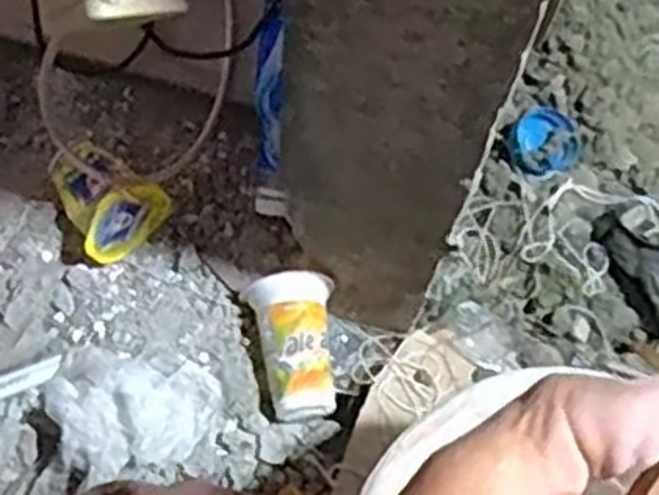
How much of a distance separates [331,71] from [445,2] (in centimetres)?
8.7

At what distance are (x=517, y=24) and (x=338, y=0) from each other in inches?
3.16

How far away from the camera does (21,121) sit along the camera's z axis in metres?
0.791

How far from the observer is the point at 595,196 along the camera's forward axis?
86.8cm

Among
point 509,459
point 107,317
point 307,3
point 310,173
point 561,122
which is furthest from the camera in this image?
point 561,122

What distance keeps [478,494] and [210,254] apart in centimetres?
55.2

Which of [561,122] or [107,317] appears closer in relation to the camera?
[107,317]

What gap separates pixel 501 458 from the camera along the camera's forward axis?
0.726ft

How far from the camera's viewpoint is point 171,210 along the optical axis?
75.2cm

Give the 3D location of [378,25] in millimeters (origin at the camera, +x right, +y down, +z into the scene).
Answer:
(23, -104, 445)

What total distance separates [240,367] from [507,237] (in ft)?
0.859

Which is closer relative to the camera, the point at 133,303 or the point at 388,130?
the point at 388,130

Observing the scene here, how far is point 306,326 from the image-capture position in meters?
0.691

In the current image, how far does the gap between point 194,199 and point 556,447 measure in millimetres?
569

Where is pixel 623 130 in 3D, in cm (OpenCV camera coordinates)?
(26.6, -10.8, 90.1)

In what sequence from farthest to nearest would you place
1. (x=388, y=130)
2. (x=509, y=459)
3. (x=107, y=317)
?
1. (x=107, y=317)
2. (x=388, y=130)
3. (x=509, y=459)

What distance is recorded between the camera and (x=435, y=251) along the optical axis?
0.637 m

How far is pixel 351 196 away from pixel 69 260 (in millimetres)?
260

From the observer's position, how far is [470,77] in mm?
454

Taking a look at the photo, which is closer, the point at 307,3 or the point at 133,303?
the point at 307,3

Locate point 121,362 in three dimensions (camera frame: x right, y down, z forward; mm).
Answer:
(-151, 84, 685)

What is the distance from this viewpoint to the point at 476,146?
0.510 meters

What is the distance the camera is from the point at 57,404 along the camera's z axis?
0.651 m
